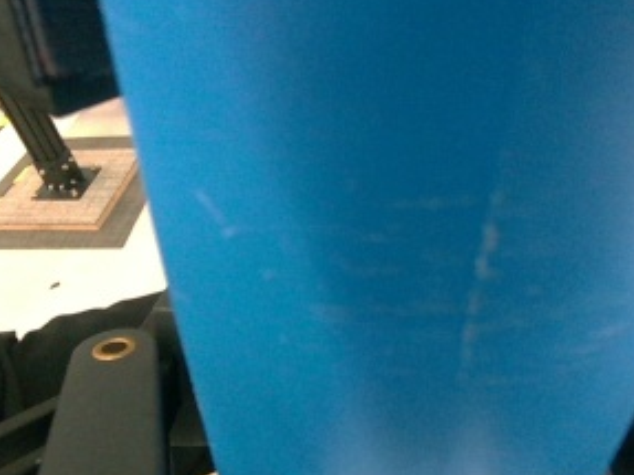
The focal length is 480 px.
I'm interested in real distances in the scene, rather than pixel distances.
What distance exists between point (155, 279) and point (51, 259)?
1.307 feet

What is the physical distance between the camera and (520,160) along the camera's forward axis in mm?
36

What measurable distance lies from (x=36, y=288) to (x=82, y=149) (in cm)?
81.9

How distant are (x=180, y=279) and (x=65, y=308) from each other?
1.534 meters

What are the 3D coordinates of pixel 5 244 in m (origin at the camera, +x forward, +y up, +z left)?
(1.637, -0.023, 1.068)

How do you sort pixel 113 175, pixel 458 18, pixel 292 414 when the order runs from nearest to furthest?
1. pixel 458 18
2. pixel 292 414
3. pixel 113 175

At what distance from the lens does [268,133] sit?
1.44 inches

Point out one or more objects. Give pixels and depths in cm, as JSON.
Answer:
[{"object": "blue wall", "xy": [425, 222], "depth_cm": 3.9}]

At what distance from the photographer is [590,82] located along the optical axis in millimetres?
33

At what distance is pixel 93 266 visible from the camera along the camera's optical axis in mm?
1509

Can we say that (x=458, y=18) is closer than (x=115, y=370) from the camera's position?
Yes

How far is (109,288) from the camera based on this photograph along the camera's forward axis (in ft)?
4.699

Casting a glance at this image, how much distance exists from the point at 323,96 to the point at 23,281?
172.9 centimetres

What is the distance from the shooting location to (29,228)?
1687mm

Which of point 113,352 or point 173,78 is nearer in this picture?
point 173,78

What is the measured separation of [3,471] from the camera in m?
0.066

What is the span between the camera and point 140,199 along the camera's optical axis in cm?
174.6

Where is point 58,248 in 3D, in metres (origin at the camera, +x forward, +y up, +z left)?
(1.587, -0.037, 0.857)
